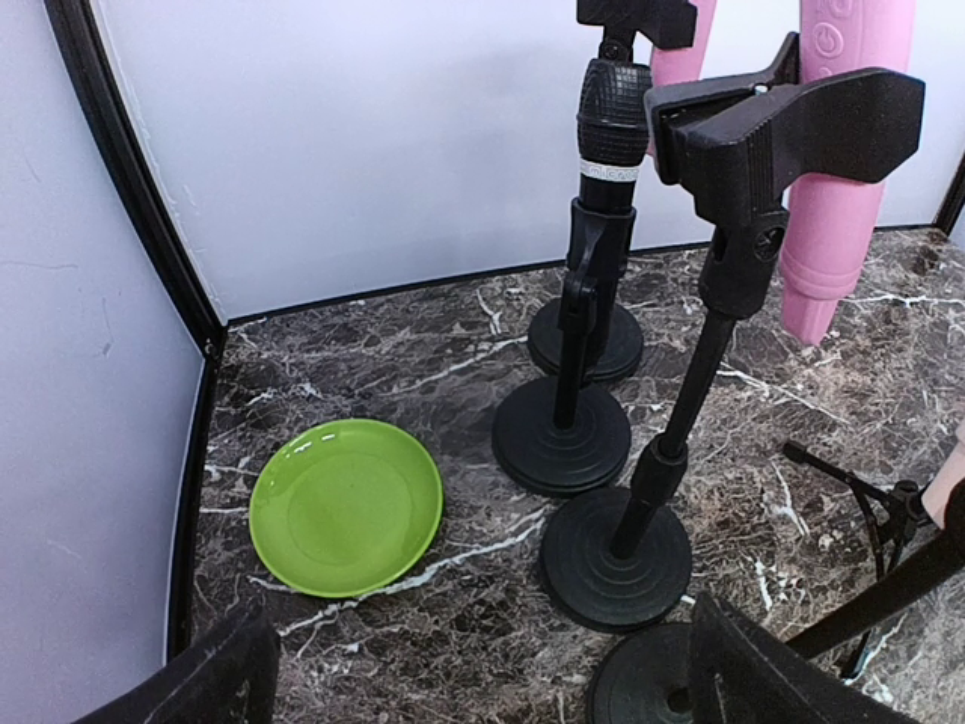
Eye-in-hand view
The vertical component of the black tripod stand located at (735, 139)'s offset from the gripper axis, in the wrist image, is 3.7 inches up.
I need to move sideways to line up with the green plate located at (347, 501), and the move is 3.8 inches to the left.
To be level with the black tripod stand located at (735, 139), the gripper must still advance 1.9 inches.
Compared with the jaws, the black tripod stand located at (735, 139) is off to the right.
The fingertips would draw level with the green plate after a forward move of 9.5 inches.
